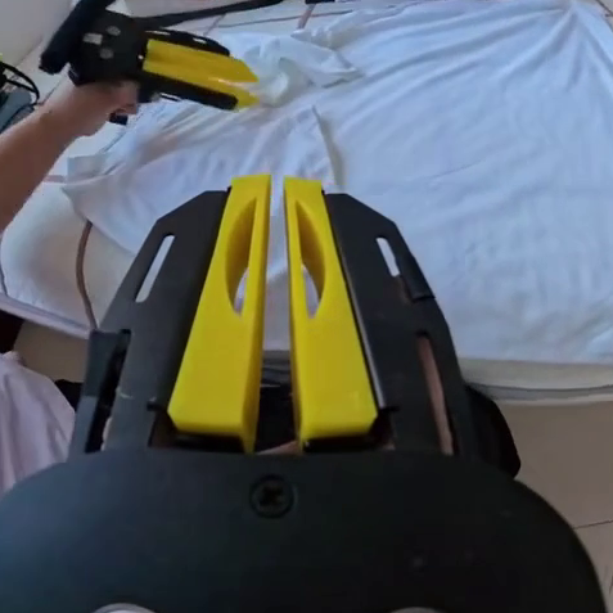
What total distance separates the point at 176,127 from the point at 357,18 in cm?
32.3

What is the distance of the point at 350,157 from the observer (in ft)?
1.034

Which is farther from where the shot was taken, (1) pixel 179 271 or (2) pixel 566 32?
(2) pixel 566 32

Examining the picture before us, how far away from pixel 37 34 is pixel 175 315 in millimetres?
1454

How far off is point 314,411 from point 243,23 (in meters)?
0.671

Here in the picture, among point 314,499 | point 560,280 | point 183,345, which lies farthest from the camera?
point 560,280

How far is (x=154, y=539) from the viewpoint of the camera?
46 millimetres

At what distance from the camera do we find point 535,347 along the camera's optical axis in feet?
0.867

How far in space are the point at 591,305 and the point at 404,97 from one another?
0.899 feet

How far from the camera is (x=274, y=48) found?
0.424 meters

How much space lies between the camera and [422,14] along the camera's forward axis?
0.399 m

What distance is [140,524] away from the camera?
47mm

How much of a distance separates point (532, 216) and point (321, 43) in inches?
14.56

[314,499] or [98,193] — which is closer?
[314,499]

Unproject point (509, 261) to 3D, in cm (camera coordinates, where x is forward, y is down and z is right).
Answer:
(26.1, -2.9, 16.1)

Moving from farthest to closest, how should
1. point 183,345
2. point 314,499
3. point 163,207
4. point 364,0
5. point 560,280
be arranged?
point 364,0
point 163,207
point 560,280
point 183,345
point 314,499

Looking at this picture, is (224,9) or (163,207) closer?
(163,207)

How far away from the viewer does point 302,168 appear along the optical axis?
1.026 feet

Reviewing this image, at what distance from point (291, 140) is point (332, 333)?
304 mm

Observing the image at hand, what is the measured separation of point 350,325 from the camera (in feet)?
0.261

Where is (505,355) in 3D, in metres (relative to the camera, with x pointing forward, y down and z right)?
(0.270, 0.045, 0.159)

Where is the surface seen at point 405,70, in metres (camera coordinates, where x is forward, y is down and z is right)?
(0.352, -0.268, 0.122)

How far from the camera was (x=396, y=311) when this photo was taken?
81 millimetres
